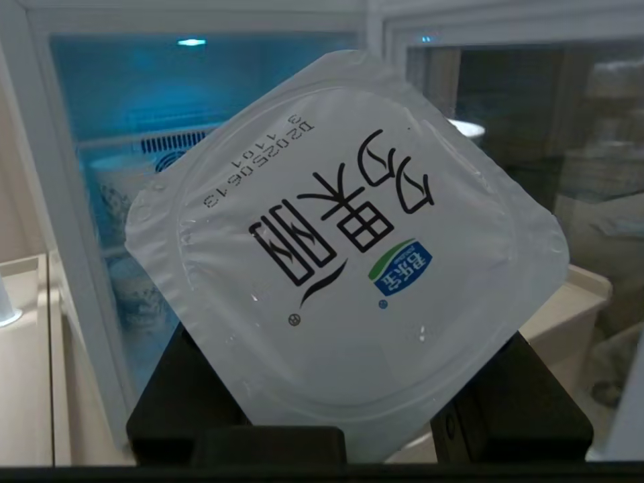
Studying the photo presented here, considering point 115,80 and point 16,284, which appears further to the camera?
point 16,284

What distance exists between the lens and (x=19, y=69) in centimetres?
30.4

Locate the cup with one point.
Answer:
(348, 254)

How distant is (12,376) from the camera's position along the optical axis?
57.4 cm

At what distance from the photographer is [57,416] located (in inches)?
18.96

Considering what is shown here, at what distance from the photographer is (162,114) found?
1.912ft

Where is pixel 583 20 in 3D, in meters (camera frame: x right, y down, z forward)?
(0.176, -0.149, 0.303)

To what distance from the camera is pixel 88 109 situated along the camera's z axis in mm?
529

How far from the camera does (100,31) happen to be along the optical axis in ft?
1.067

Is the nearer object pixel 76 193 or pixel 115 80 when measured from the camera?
pixel 76 193

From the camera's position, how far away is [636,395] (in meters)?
0.319

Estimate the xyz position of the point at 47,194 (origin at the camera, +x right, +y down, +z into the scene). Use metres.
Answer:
(-0.223, -0.038, 0.339)

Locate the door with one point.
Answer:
(569,134)

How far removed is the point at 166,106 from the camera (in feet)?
1.907

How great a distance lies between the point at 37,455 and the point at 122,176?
30.6 cm

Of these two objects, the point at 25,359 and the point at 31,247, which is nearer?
the point at 25,359

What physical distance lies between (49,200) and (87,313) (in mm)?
111

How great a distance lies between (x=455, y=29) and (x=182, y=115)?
0.378 metres

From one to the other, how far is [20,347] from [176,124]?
0.416 meters
